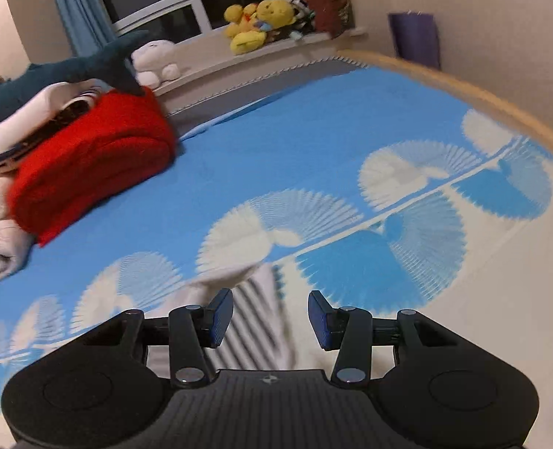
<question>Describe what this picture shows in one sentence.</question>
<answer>A black gripper is held over a bed with a blue and cream patterned sheet, with a striped cloth between its jaws' reach and soft items and plush toys around the far edge.</answer>
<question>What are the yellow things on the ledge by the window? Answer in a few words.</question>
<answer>Yellow plush toys</answer>
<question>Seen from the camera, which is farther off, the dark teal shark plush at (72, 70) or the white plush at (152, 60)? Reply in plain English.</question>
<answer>The more distant is the white plush.</answer>
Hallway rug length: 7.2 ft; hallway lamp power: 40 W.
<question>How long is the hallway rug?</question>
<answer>The hallway rug is 7.2 ft long.</answer>
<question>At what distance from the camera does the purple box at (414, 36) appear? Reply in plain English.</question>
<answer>Around 83.5 centimetres.</answer>
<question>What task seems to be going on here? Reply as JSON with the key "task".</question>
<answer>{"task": "handling a striped cloth on a bed"}</answer>
